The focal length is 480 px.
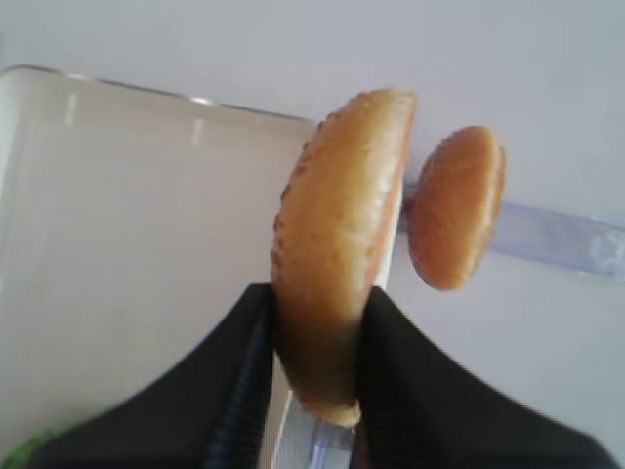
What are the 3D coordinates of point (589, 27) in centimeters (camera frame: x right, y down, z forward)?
(17.3, -12.1, 30.3)

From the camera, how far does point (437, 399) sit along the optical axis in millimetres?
70

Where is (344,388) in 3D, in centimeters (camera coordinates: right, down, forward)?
(0.7, 4.0, 11.3)

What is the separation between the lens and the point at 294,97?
32.4 centimetres

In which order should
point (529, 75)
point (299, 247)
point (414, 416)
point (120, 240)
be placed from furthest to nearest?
point (120, 240), point (529, 75), point (299, 247), point (414, 416)

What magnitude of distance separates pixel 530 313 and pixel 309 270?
0.844 feet

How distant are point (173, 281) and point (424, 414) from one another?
290mm

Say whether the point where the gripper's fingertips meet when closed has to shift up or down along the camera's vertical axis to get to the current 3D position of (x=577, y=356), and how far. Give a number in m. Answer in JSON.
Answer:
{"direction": "down", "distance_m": 0.062}

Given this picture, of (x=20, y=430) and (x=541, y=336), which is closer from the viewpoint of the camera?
(x=541, y=336)

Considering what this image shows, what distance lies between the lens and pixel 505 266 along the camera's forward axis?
1.017 ft

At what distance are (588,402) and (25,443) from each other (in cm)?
36.8

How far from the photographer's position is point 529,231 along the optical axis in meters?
0.307

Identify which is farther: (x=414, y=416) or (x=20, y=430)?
(x=20, y=430)

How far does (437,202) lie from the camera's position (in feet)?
0.775

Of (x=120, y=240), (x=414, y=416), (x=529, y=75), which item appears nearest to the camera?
(x=414, y=416)

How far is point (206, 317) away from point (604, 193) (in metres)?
0.271

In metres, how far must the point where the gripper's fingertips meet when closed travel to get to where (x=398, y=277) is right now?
0.203

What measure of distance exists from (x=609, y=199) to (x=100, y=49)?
1.162 ft

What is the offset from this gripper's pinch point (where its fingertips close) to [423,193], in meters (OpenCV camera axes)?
(0.057, -0.038, 0.129)

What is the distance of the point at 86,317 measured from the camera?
33.7cm

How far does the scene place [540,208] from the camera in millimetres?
307

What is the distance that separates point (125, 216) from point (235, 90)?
0.117m

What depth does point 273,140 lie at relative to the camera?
1.066 ft

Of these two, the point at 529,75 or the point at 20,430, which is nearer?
the point at 529,75

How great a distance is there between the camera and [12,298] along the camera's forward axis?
1.125 ft

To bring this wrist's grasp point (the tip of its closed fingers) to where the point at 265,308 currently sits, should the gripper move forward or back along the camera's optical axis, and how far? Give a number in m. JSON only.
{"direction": "back", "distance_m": 0.018}

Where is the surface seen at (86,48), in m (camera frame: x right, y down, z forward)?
(-0.160, -0.120, 0.337)
